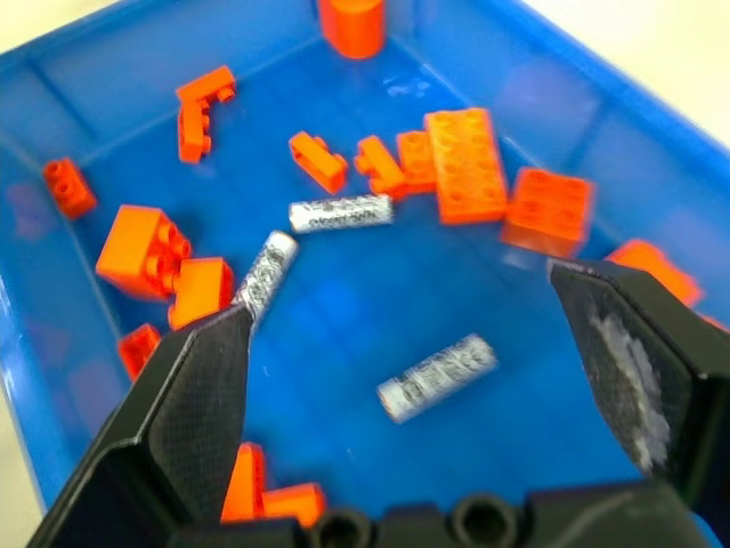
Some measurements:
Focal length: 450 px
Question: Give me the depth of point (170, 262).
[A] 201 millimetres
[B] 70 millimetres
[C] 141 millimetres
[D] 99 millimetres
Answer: A

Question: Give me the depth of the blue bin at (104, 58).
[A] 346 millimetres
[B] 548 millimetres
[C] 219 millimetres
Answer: C

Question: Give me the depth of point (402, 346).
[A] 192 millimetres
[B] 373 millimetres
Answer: A

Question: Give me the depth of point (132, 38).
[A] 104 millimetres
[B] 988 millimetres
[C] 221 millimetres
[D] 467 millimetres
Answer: C

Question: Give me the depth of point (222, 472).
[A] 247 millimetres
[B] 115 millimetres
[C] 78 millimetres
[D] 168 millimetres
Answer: C

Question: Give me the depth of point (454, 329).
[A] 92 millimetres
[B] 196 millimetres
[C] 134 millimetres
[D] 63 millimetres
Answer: B

